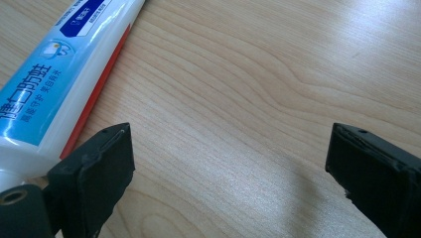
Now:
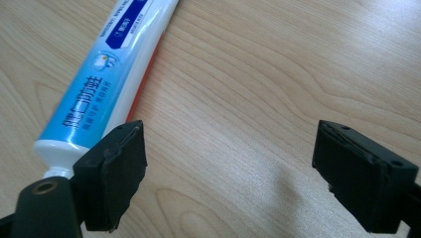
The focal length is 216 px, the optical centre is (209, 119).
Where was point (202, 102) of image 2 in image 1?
[170, 95]
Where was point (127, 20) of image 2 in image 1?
[87, 9]
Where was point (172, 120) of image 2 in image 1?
[137, 115]
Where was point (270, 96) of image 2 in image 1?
[243, 87]
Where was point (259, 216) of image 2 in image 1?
[231, 215]
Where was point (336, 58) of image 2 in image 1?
[310, 47]
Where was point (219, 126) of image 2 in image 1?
[189, 119]
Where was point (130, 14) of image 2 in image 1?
[91, 4]
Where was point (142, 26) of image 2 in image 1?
[105, 17]
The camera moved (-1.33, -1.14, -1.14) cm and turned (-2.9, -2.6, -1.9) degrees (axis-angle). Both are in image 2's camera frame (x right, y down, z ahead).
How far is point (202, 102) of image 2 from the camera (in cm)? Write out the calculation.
Same point in image 1: (170, 95)
Lens distortion: small
Corrected for the turn = (170, 95) rotated by (2.9, 2.6, 1.9) degrees = (181, 83)
Disparity in x = 181 - 202 = -21 px
Pixels from centre = 181 - 209 = -28 px
Depth = (focal length × move right - pixels from centre × move ahead) / disparity = (216 × (-1.33) - (-28) × (-1.14)) / (-21) = (-287.28 - 31.92) / (-21) = -319.2 / (-21) = 15.2 cm
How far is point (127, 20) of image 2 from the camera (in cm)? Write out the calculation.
Same point in image 1: (87, 9)
Lens distortion: small
Corrected for the turn = (87, 9) rotated by (2.9, 2.6, 1.9) degrees = (100, -6)
Disparity in x = 100 - 127 = -27 px
Pixels from centre = 100 - 209 = -109 px
Depth = (focal length × move right - pixels from centre × move ahead) / disparity = (216 × (-1.33) - (-109) × (-1.14)) / (-27) = (-287.28 - 124.26) / (-27) = -411.54 / (-27) = 15.2 cm
